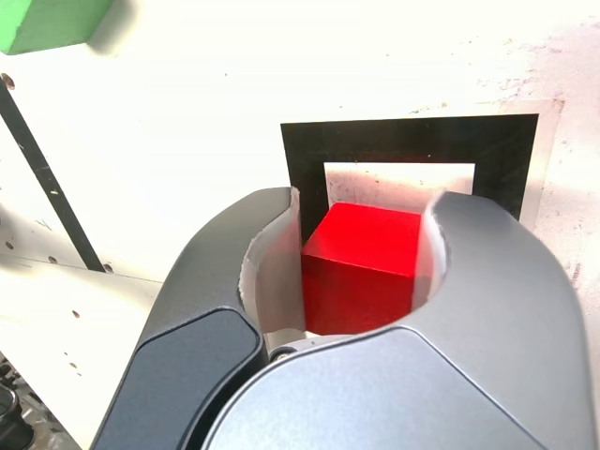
I want to know how far the spot at [94, 381] is from the camera.
About 41.8 cm.
Please estimate how far the spot at [519, 55] lies from the spot at [29, 135].
About 26.4 cm.
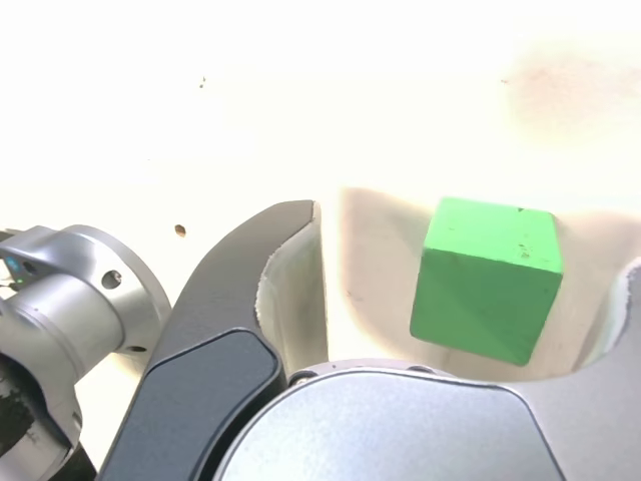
I want to know how far the spot at [605, 20] is from the camera.
About 11.0 cm.
Please estimate how far the spot at [249, 104] lies from the spot at [286, 100].
About 1.8 cm.
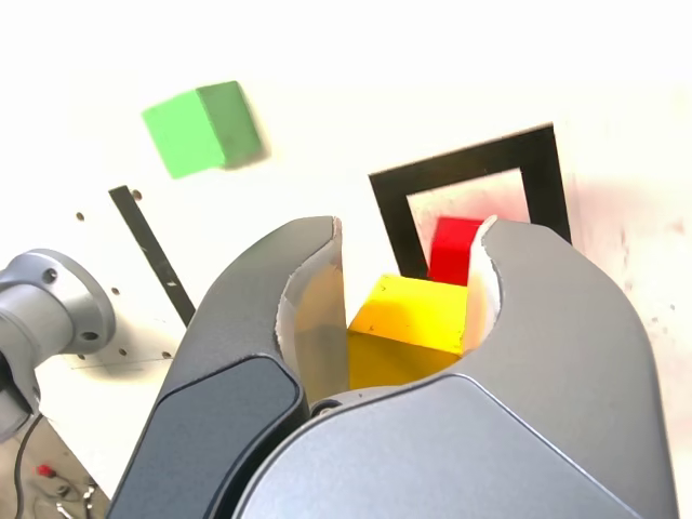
I want to know how far the spot at [649, 39] is from the camera.
About 17.9 cm.
Please estimate how far the spot at [237, 449] lies from the spot at [400, 274].
About 21.4 cm.
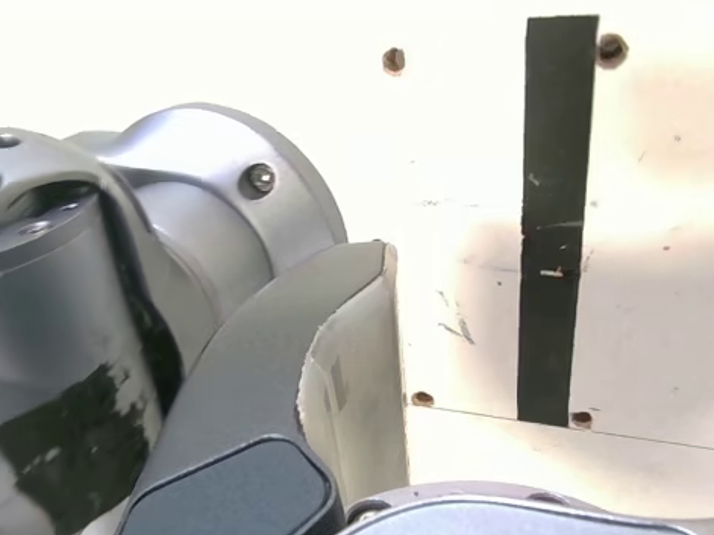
I want to know how far the spot at [657, 3] is from the camera.
About 15.8 cm.
Please estimate how far the spot at [28, 384] lies from the spot at [657, 3].
About 18.2 cm.
